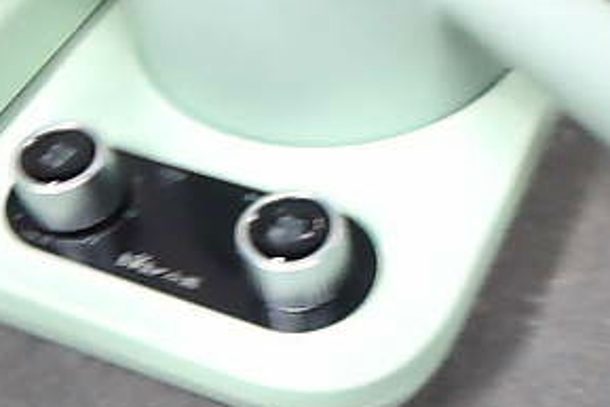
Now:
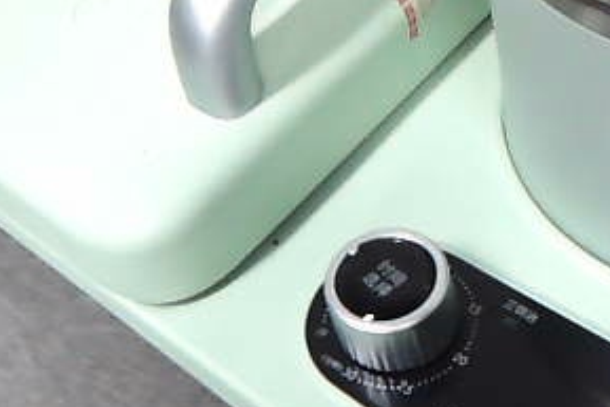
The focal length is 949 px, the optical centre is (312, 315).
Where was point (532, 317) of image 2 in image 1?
[181, 178]
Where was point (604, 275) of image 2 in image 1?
[227, 141]
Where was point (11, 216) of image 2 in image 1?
out of view
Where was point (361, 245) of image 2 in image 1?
[37, 137]
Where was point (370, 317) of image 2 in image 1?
[51, 183]
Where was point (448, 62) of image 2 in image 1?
[92, 17]
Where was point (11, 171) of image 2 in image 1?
out of view
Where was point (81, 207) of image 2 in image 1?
out of view
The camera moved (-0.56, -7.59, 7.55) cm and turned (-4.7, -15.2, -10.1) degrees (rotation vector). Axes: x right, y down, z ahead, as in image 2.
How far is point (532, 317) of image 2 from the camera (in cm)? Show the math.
Match in image 1: (181, 178)
Lens distortion: small
Corrected for the turn = (181, 178) rotated by (4.7, 15.2, 10.1) degrees = (467, 98)
Disparity in y = 98 − 317 = -219 px
Pixels from centre = 98 − 315 = -217 px
Depth = (focal length × move down − pixels from centre × move ahead) / disparity = (949 × (-7.59) − (-217) × 7.55) / (-219) = (-7202.91 − (-1638.35)) / (-219) = -5564.56 / (-219) = 25.4 cm
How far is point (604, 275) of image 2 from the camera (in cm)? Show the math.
Match in image 1: (227, 141)
Lens distortion: small
Corrected for the turn = (227, 141) rotated by (4.7, 15.2, 10.1) degrees = (521, 66)
Disparity in y = 66 − 275 = -209 px
Pixels from centre = 66 − 315 = -249 px
Depth = (focal length × move down − pixels from centre × move ahead) / disparity = (949 × (-7.59) − (-249) × 7.55) / (-209) = (-7202.91 − (-1879.95)) / (-209) = -5322.96 / (-209) = 25.5 cm
